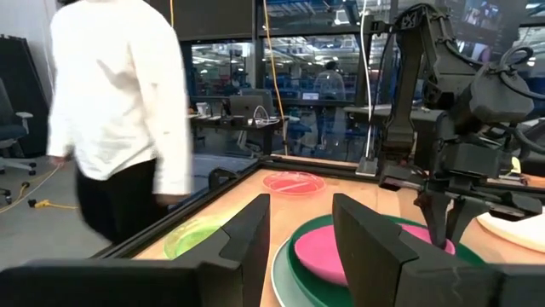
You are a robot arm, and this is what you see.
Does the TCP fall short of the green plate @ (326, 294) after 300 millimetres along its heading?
no
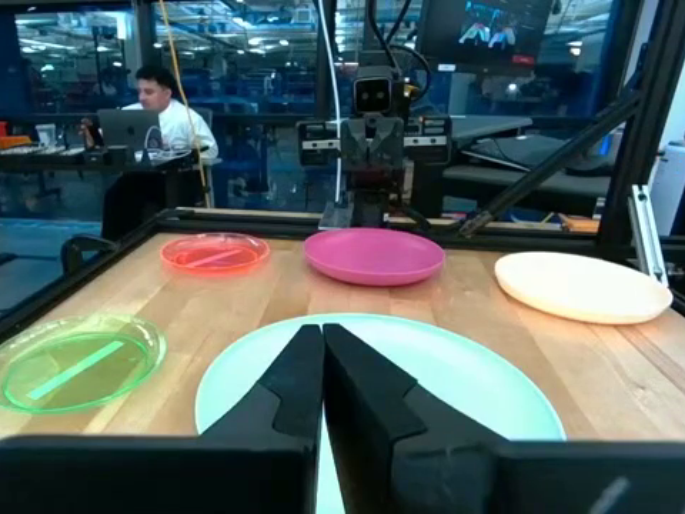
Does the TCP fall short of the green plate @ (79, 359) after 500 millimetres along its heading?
no
